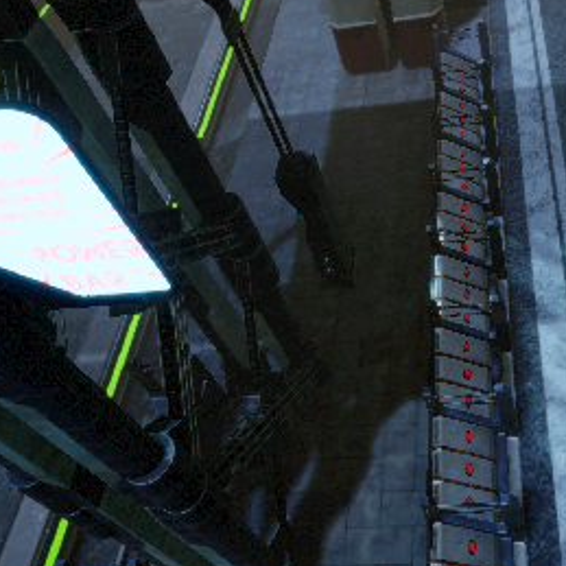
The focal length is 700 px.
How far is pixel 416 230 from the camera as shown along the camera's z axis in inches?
440

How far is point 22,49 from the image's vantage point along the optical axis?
233 inches

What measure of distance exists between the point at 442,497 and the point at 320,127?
765 cm

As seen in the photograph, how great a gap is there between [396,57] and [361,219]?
4.38 m

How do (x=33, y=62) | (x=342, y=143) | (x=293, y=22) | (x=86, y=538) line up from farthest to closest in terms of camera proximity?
(x=293, y=22), (x=342, y=143), (x=86, y=538), (x=33, y=62)

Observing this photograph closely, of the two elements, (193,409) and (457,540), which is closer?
(457,540)

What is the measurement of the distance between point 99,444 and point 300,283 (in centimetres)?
615

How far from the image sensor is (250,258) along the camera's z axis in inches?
308

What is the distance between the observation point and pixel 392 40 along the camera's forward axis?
13638mm

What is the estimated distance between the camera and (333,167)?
41.4 ft

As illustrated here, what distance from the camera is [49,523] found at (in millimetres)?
10840

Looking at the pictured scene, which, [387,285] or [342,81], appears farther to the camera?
[342,81]

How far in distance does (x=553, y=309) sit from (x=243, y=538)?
5.10 meters

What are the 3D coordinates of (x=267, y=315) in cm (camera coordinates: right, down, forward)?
(-12, 34, 880)

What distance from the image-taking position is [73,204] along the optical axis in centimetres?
337

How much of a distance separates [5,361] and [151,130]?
2.70 meters

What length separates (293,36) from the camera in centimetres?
1549

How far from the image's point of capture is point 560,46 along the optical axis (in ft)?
41.3

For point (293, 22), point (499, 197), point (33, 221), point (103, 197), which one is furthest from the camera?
point (293, 22)

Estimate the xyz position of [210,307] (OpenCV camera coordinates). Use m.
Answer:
(-0.79, 0.22, 8.78)

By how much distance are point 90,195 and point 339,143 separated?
1009cm

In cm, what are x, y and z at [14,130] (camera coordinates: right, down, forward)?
(-106, -65, 301)
